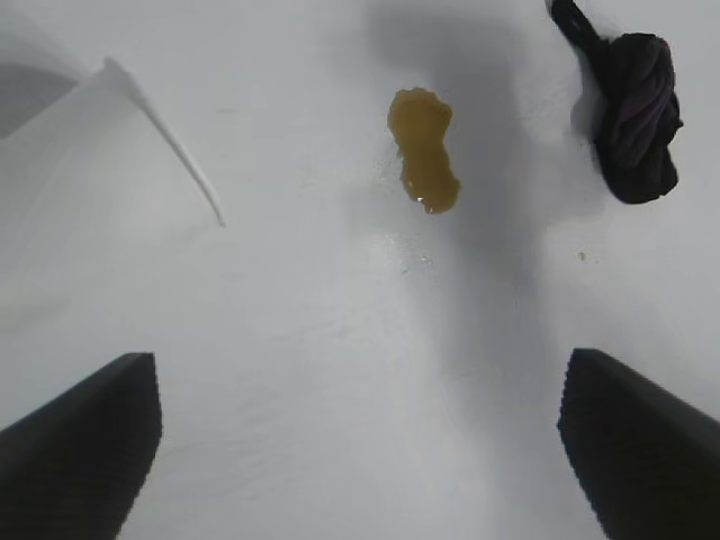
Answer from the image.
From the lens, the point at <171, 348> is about 23.9cm away.
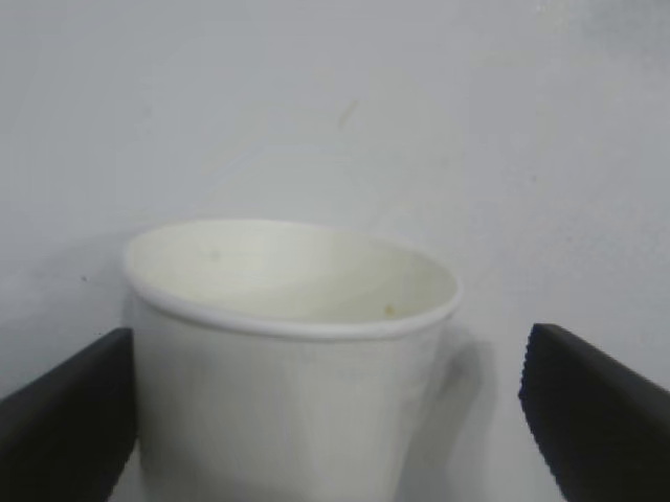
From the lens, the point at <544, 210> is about 13.1cm away.
